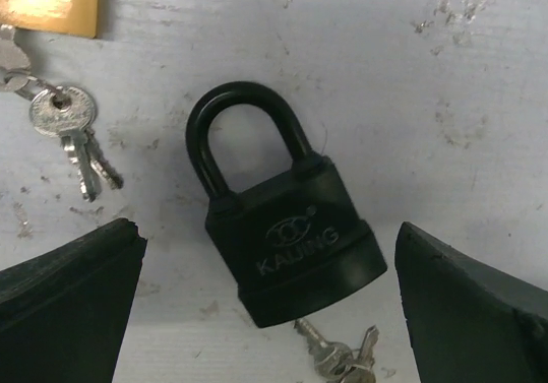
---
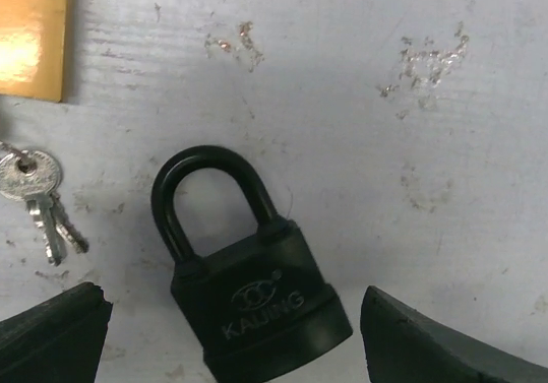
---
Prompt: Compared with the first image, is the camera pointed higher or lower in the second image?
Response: higher

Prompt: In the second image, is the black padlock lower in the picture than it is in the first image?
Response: yes

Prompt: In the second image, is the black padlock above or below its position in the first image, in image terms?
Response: below

